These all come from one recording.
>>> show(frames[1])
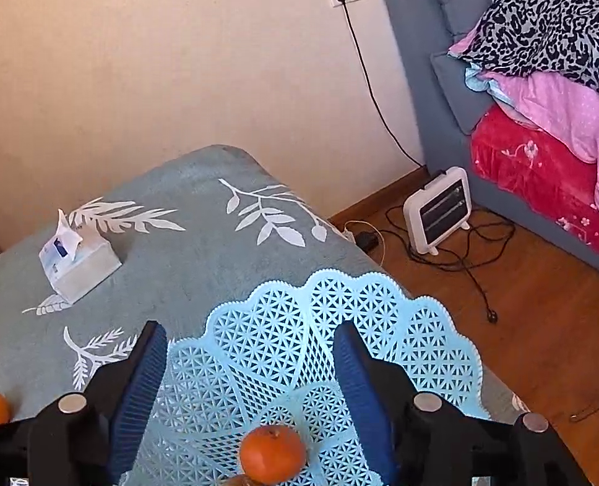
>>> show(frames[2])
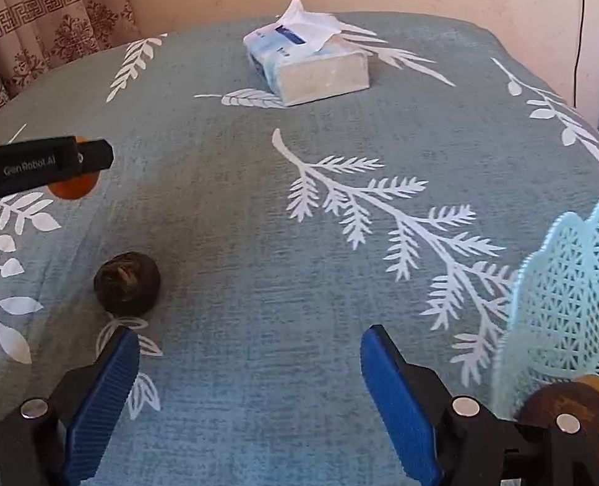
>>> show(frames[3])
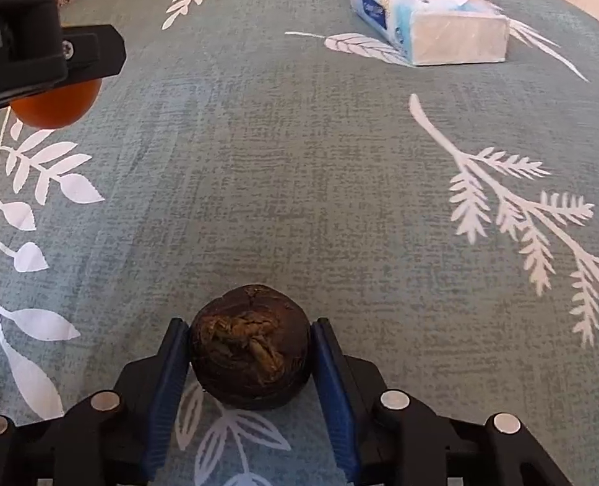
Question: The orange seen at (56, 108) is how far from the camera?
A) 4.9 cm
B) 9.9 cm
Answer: B) 9.9 cm

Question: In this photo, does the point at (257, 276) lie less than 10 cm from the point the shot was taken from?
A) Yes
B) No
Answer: B) No

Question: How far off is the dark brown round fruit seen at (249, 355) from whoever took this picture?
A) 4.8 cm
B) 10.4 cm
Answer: B) 10.4 cm

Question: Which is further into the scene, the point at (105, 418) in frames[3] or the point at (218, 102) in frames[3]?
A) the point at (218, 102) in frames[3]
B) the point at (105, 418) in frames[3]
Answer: A) the point at (218, 102) in frames[3]

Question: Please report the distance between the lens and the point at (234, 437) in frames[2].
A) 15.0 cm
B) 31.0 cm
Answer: A) 15.0 cm

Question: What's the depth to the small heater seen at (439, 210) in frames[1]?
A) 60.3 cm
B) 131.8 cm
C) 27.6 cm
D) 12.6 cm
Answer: B) 131.8 cm

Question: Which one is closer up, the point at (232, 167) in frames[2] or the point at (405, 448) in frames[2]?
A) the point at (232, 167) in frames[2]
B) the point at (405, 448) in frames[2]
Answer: B) the point at (405, 448) in frames[2]

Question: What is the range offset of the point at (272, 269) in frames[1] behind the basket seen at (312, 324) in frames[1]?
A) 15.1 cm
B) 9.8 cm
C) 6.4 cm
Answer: B) 9.8 cm

